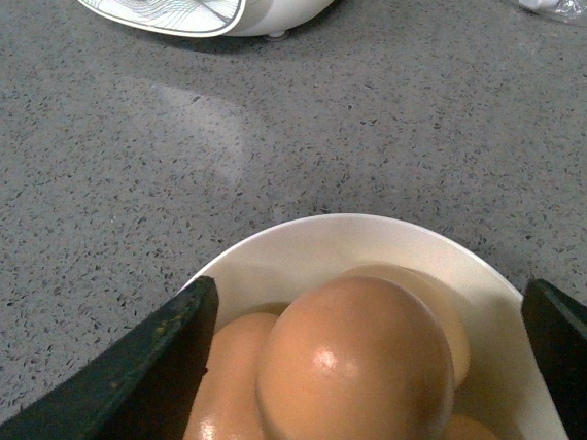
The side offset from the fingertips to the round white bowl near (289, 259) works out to 2 centimeters left.
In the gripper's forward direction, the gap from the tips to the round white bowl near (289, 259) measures 3 centimeters.
